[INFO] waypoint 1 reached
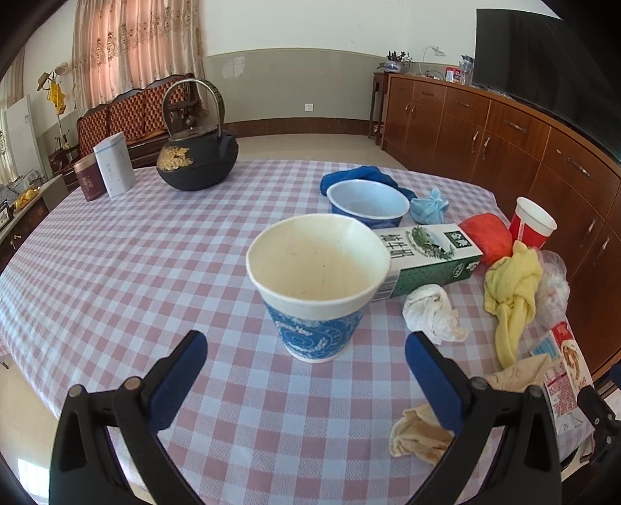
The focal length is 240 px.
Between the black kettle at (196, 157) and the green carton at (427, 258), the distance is 32.9 cm.
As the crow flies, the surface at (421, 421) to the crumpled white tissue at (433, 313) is 7.9 cm.
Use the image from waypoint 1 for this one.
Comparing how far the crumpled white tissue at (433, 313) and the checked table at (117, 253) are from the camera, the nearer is the crumpled white tissue.
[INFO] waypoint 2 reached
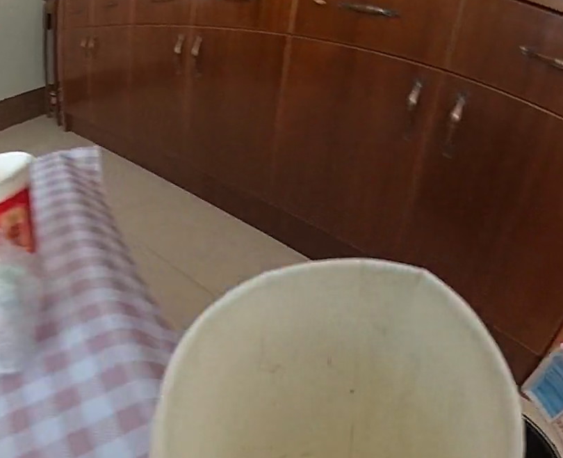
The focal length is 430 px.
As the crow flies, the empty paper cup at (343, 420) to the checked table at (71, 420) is 14.7 cm.
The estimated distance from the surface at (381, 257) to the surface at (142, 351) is 77.3 cm.
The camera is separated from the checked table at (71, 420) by 17.8 cm.
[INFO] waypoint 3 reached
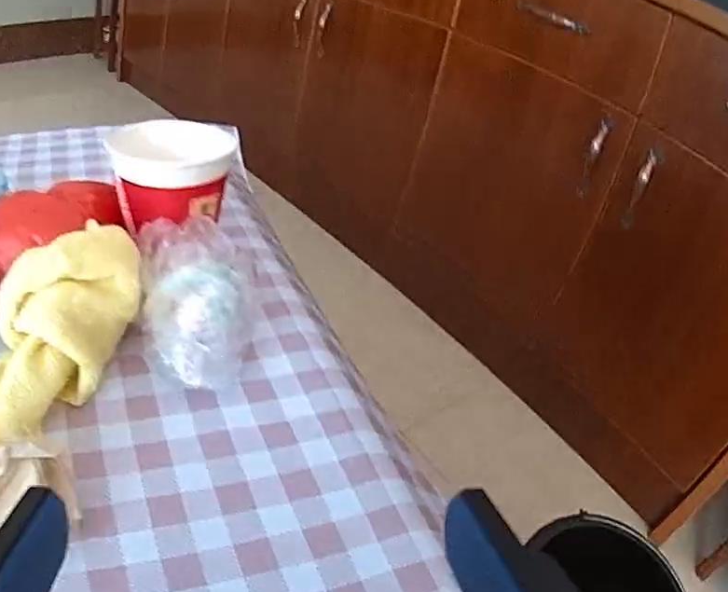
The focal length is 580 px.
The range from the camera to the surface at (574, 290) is 90.8 cm.
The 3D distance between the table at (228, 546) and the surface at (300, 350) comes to 12.4 cm.
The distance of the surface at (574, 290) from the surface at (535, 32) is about 42.3 cm.
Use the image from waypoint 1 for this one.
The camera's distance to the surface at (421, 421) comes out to 10.4 cm.
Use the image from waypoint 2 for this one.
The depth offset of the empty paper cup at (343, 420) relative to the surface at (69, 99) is -179.5 cm.
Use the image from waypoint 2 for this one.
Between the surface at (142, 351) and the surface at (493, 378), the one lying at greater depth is the surface at (142, 351).
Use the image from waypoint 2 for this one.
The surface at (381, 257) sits 93.7 cm from the camera.
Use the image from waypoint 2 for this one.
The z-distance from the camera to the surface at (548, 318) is 68.5 cm.
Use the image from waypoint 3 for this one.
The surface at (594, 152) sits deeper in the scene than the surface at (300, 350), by 50.9 cm.
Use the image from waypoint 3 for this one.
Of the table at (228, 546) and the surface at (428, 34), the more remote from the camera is the surface at (428, 34).
